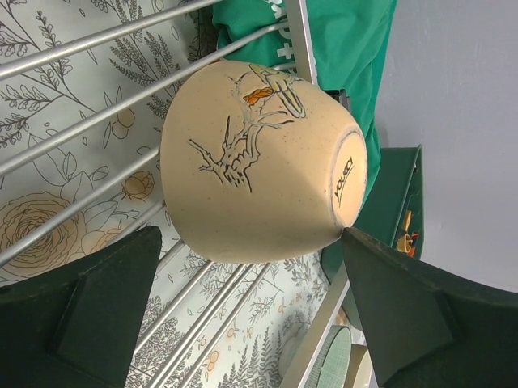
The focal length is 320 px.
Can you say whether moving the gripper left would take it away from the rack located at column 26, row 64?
No
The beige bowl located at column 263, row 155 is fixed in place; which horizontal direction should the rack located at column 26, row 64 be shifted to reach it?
right
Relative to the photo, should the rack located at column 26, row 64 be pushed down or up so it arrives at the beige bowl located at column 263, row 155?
down
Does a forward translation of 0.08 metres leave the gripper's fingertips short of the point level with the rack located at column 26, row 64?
No
